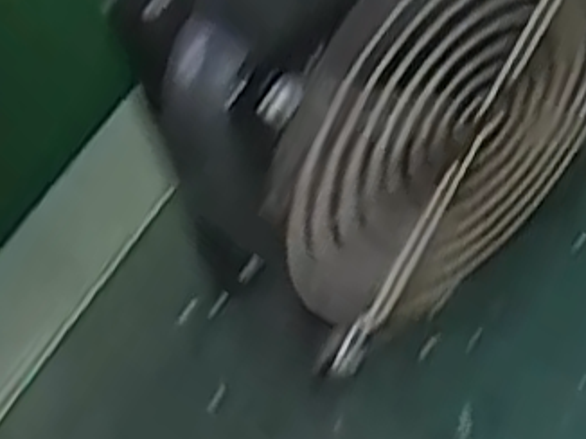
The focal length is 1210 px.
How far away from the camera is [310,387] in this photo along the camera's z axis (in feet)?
1.221

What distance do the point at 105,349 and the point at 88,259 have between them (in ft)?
0.095

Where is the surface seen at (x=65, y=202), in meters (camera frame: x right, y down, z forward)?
(-0.072, -0.006, 0.394)

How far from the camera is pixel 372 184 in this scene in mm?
316

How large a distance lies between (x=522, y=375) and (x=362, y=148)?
0.365ft

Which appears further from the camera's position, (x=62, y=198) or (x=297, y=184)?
(x=62, y=198)

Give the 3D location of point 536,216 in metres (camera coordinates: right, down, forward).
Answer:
(0.080, -0.001, 0.392)

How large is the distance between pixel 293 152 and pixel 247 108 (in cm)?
2.4

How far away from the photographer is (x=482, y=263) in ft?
1.264

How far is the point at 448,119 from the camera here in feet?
1.061

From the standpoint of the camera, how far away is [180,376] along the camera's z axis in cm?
38.6

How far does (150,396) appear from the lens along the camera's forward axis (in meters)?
0.383

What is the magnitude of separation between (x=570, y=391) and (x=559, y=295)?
33 millimetres

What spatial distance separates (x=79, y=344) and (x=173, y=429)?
0.136ft

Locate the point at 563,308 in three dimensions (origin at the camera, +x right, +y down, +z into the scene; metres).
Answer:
(0.086, 0.028, 0.380)

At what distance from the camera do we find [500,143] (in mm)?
348

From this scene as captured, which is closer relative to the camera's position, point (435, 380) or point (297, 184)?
point (297, 184)

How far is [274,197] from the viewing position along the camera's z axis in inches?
11.56

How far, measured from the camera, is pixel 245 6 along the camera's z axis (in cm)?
28.2

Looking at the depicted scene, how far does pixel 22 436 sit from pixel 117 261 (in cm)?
6.0
